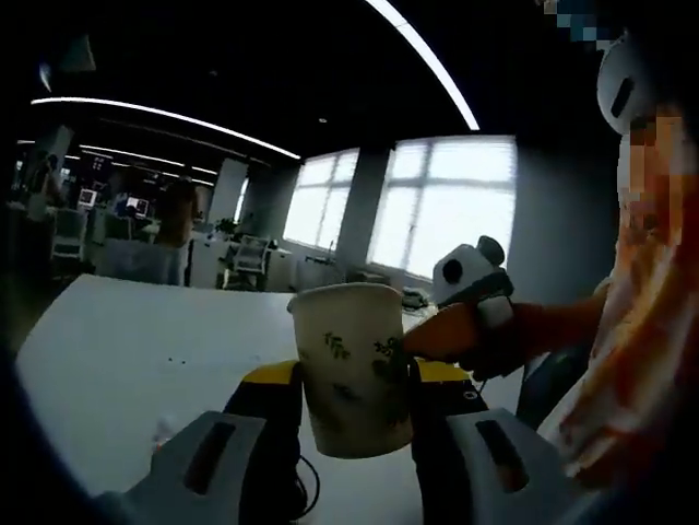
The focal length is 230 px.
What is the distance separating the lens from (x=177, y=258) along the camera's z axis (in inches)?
82.23

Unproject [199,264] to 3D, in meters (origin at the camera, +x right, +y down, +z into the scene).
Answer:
(-2.116, 0.058, 2.606)

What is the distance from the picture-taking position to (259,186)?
5665 millimetres

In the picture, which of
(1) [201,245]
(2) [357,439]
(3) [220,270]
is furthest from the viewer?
(3) [220,270]

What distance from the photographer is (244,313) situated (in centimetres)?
79.0

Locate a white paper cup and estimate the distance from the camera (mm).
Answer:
(352, 366), 88 mm

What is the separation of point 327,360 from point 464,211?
2.561 meters

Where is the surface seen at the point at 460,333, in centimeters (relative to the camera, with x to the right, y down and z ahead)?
(5.5, 3.9, 10.9)

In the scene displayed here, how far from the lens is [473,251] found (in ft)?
0.687

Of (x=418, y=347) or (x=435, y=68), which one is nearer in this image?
(x=418, y=347)

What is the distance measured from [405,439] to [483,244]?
0.665 feet

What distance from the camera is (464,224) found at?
227.3cm

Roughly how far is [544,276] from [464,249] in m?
2.127

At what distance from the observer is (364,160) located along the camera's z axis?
3353 millimetres

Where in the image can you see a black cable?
(317, 479)

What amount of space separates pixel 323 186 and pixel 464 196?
2540 mm

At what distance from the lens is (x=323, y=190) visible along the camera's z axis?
3.974 metres

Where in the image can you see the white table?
(131,339)

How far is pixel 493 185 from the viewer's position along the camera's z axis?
2.062 metres

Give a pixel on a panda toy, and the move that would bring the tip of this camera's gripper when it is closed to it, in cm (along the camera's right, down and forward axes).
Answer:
(470, 273), offset (11.1, -3.7, 7.7)

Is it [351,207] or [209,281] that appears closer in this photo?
[209,281]
